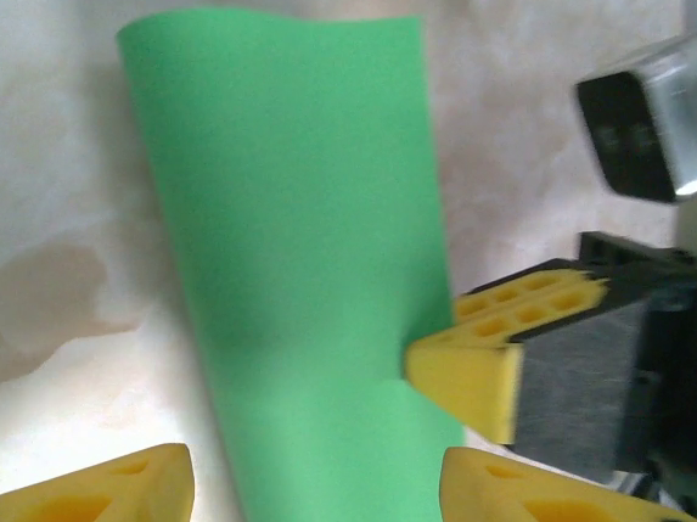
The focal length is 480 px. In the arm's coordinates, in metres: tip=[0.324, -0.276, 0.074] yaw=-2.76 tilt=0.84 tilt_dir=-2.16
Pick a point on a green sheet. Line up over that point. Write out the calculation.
Green sheet: pixel (285, 127)
Going straight down, the gripper lands at: (178, 410)
Error right in the picture ≈ 0.015 m
Error up in the picture ≈ 0.077 m
Picture right, in the arm's axes = (cos(yaw), sin(yaw)) = (cos(-2.76), sin(-2.76)) = (-0.928, -0.372)
Picture up, in the arm's axes = (-sin(yaw), cos(yaw)) = (0.372, -0.928)
Move = error right * picture right + error up * picture up = 0.015 * (-0.928, -0.372) + 0.077 * (0.372, -0.928) = (0.015, -0.077) m
Target = tip + move = (0.324, -0.276) + (0.015, -0.077) = (0.339, -0.353) m
Distance to move = sqrt(0.015^2 + (-0.077)^2) = 0.078 m
Lined up to begin with (within 0.02 m)? 0.078 >= 0.02, so no
